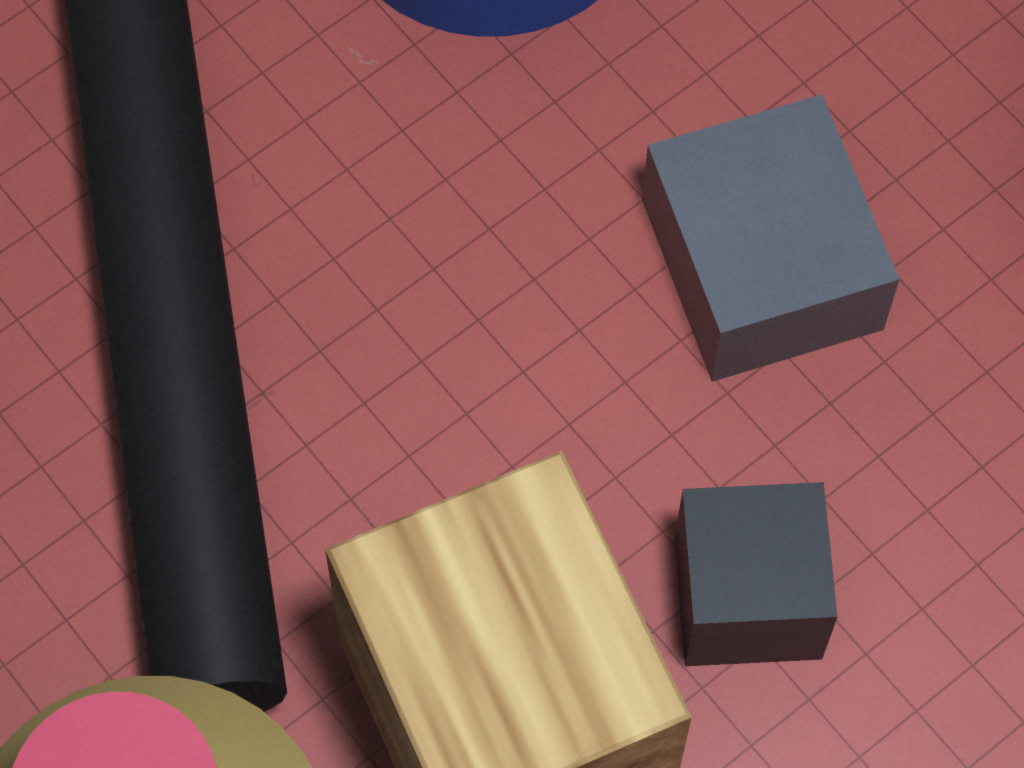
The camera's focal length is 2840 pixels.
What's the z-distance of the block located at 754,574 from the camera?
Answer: 20.5 in
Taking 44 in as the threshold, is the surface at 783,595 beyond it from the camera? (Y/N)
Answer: N
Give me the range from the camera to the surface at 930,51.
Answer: 23.4 in
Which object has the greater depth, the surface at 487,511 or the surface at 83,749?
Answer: The surface at 487,511
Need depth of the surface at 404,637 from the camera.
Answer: 19.1 in
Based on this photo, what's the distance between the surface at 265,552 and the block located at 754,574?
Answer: 3.6 in
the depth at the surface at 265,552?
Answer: 21.1 in
